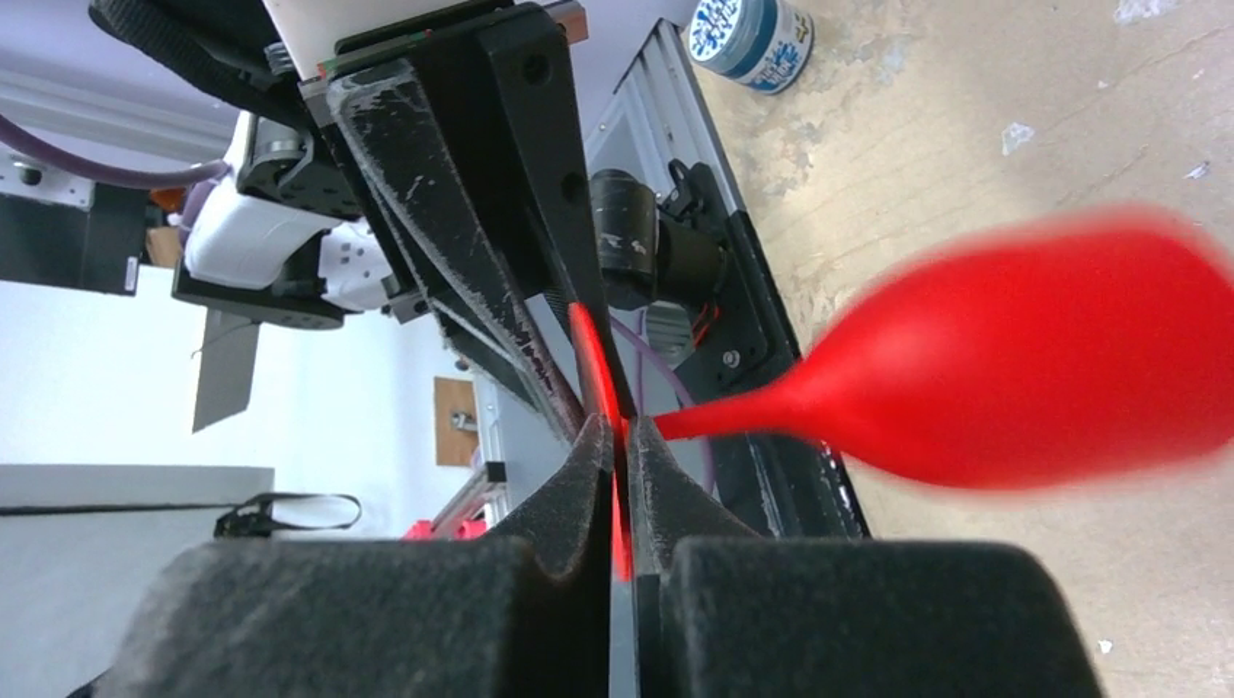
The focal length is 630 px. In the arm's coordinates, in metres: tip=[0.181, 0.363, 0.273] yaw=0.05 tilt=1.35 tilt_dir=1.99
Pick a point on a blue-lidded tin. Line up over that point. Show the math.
Blue-lidded tin: at (751, 35)
Where the gripper would land: (1112, 465)
Offset right in the picture ≈ -0.144 m
Offset up in the picture ≈ 0.307 m
Picture right, in the arm's axes = (cos(yaw), sin(yaw)) = (cos(0.05), sin(0.05)) = (0.999, 0.050)
Picture up, in the arm's axes = (-sin(yaw), cos(yaw)) = (-0.050, 0.999)
Move = offset right · picture right + offset up · picture up = -0.144 · (0.999, 0.050) + 0.307 · (-0.050, 0.999) = (-0.159, 0.299) m
Target = tip + move = (0.181, 0.363) + (-0.159, 0.299) = (0.022, 0.662) m
Length of the move = √((-0.159)² + 0.299²) = 0.339 m
Already lined up (within 0.02 m)? 0.339 ≥ 0.02, so no
